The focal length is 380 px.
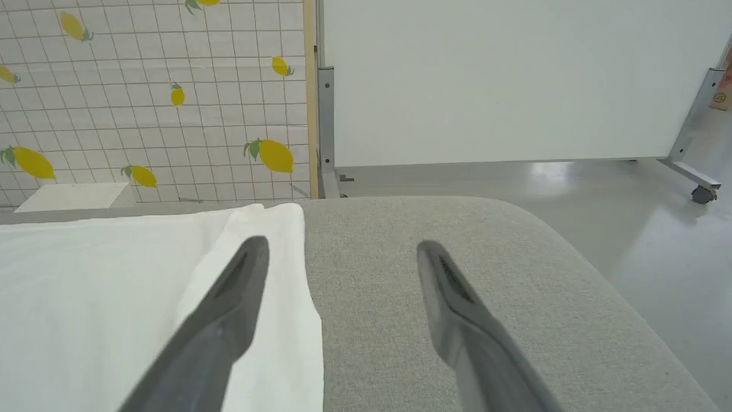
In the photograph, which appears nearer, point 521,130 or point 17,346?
point 17,346

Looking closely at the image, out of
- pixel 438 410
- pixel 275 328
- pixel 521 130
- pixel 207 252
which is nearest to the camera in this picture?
pixel 438 410

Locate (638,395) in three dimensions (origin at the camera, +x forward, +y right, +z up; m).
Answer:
(0.265, 0.186, -0.130)

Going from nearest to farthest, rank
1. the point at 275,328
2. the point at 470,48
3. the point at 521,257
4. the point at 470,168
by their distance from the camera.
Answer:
the point at 275,328 < the point at 521,257 < the point at 470,48 < the point at 470,168

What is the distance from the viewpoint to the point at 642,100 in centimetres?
118.8

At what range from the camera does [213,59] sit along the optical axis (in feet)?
2.556

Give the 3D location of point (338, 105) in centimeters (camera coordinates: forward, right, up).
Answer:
(104.5, -7.8, 27.7)

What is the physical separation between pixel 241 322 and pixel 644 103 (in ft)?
4.751

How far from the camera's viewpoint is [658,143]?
1.282 metres

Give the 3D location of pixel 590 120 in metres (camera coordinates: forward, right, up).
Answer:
(1.195, 0.674, 0.258)

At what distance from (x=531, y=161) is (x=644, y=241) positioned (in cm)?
37.5

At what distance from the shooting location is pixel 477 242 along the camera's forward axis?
399 mm

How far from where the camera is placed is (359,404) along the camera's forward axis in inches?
9.10

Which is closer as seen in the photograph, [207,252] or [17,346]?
[17,346]

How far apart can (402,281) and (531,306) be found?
4.24 inches

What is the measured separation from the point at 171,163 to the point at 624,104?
4.262 ft

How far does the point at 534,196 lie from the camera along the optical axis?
3.999 feet

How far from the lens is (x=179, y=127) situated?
0.844 m

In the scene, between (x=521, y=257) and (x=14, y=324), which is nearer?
(x=14, y=324)

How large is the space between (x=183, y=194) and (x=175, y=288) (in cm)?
71.1

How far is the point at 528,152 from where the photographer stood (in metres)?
1.227

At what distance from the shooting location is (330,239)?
0.380 m

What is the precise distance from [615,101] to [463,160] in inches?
18.46
